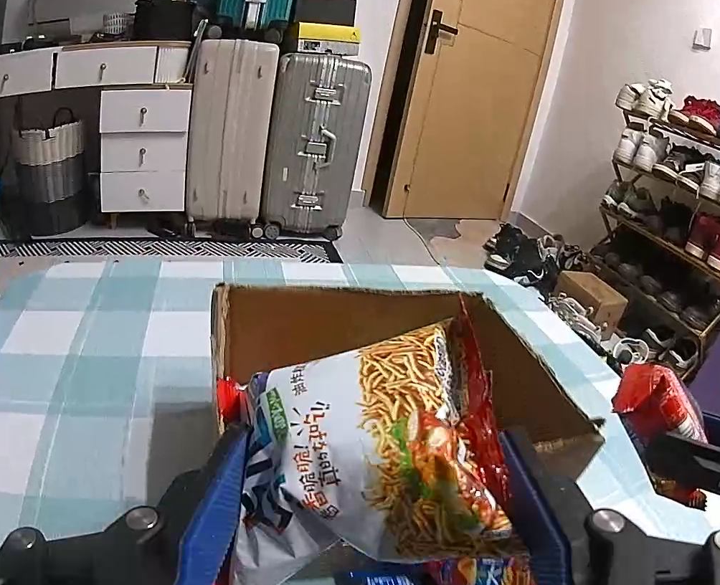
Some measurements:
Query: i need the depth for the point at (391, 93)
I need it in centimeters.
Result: Around 292.8 centimeters
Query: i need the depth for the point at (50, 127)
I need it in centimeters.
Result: Around 201.4 centimeters
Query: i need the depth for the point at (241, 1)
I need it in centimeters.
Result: Around 194.6 centimeters
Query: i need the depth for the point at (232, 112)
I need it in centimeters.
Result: Around 215.9 centimeters
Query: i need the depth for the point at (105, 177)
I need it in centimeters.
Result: Around 212.2 centimeters
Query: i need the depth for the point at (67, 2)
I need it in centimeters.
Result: Around 183.9 centimeters
